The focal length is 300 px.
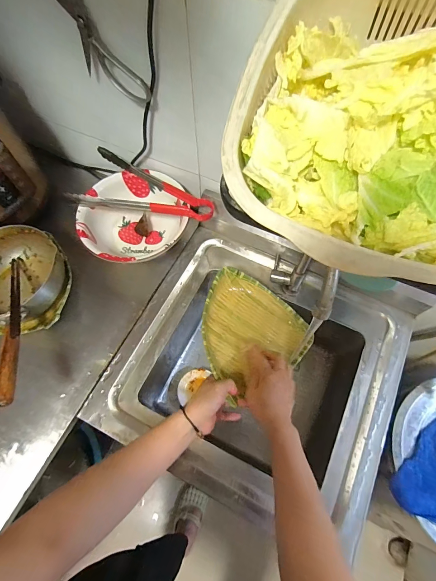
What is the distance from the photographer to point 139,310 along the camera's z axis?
0.620 meters

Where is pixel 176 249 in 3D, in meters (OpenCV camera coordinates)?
(-0.093, -0.092, 0.679)

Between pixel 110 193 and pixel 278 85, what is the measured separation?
489 millimetres

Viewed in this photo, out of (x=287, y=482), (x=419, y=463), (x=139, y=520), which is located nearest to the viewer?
(x=287, y=482)

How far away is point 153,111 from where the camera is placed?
1.727ft

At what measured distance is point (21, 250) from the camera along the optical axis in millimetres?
653

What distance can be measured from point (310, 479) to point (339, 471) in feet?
0.548

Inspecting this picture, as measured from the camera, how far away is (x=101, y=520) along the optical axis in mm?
339

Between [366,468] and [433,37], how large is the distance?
1.868ft

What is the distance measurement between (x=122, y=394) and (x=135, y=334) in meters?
0.114

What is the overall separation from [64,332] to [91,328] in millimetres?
54

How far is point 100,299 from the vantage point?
0.661 meters

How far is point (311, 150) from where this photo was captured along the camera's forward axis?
27.5cm

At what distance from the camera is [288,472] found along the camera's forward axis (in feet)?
1.246

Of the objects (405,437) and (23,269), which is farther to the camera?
(23,269)

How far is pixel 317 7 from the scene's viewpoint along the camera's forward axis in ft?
0.930

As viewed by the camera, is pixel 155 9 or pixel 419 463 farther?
pixel 419 463

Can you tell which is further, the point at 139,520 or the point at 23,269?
the point at 139,520

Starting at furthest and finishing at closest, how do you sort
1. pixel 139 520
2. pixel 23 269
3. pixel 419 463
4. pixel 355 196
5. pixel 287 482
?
pixel 139 520 → pixel 23 269 → pixel 419 463 → pixel 287 482 → pixel 355 196

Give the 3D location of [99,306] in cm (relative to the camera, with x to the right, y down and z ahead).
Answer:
(-25.5, 3.5, 65.2)

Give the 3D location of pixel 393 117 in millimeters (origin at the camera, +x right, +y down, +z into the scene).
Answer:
(140, -138, 242)

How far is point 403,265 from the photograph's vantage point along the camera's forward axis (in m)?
0.232

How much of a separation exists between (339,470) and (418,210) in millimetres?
454
